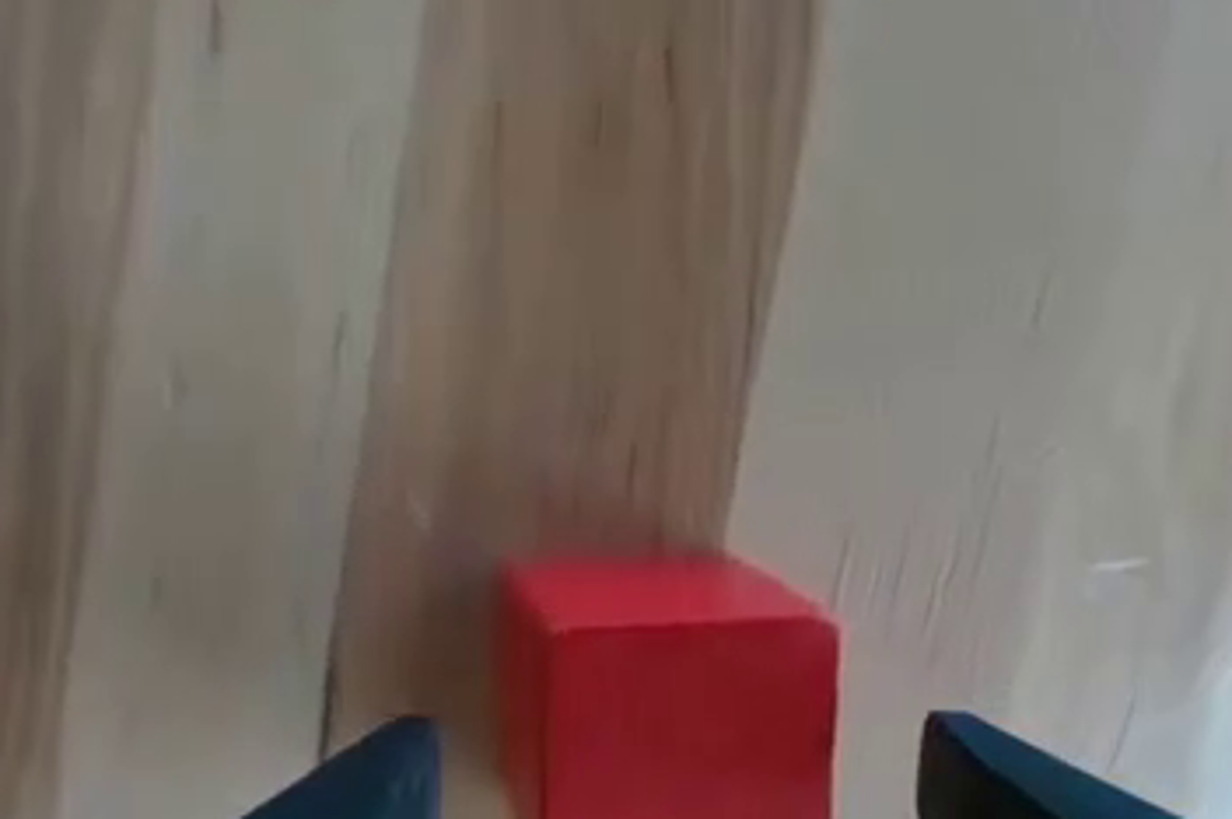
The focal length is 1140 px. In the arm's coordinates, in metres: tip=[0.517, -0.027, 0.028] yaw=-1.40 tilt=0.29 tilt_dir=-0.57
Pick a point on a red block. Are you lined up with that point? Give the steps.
Red block: at (670, 652)
Where the gripper would land: (696, 757)
Offset right in the picture ≈ -0.002 m
Offset up in the picture ≈ 0.011 m
Picture right, in the arm's axes = (cos(yaw), sin(yaw)) = (cos(-1.40), sin(-1.40)) = (0.170, -0.985)
Picture up, in the arm's axes = (-sin(yaw), cos(yaw)) = (0.985, 0.170)
Move = offset right × picture right + offset up × picture up = -0.002 × (0.170, -0.985) + 0.011 × (0.985, 0.170) = (0.010, 0.004) m
New position = tip + move = (0.517, -0.027) + (0.010, 0.004) = (0.527, -0.023) m
Distance to move = √(0.010² + 0.004²) = 0.011 m
Lined up (within 0.02 m)? 0.011 < 0.02, so yes
